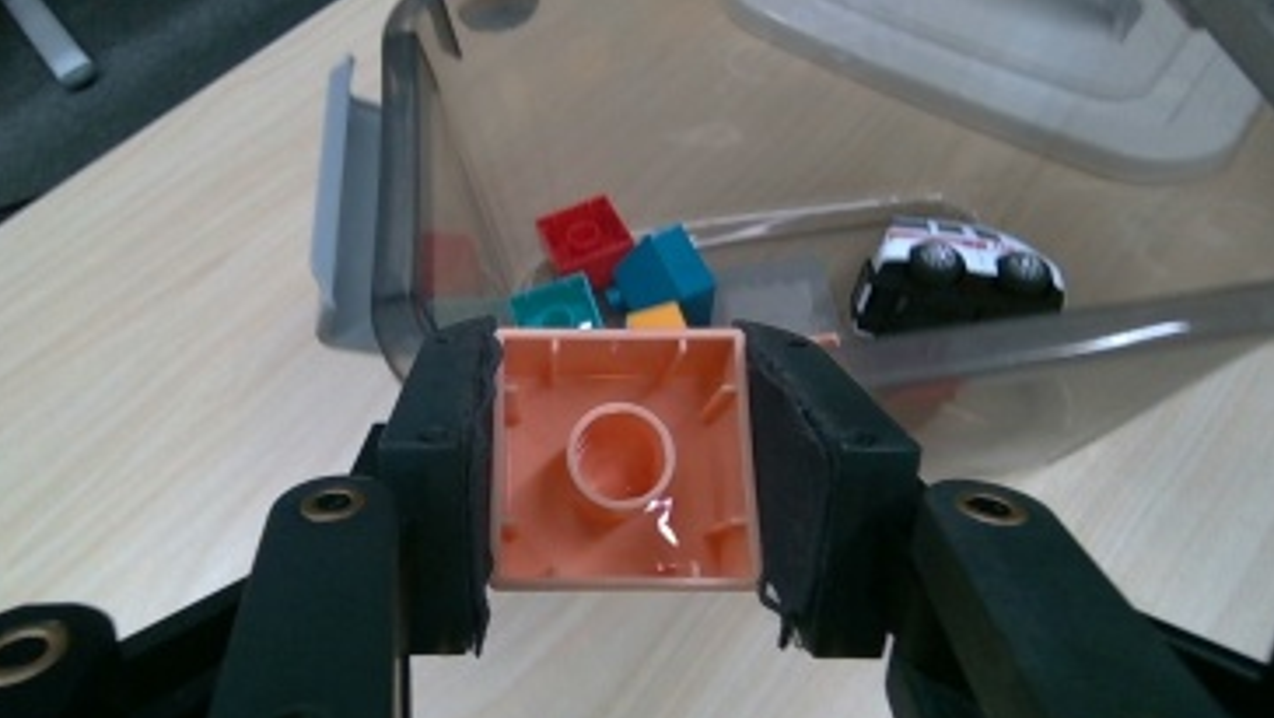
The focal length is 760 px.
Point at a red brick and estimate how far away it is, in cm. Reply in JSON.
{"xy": [589, 239], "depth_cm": 31.0}
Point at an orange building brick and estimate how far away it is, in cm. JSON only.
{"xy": [621, 460], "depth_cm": 10.2}
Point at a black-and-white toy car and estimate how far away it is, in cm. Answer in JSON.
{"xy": [960, 271], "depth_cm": 25.4}
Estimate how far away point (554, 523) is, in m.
0.098
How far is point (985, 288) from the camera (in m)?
0.255
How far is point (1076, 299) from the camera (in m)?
0.294
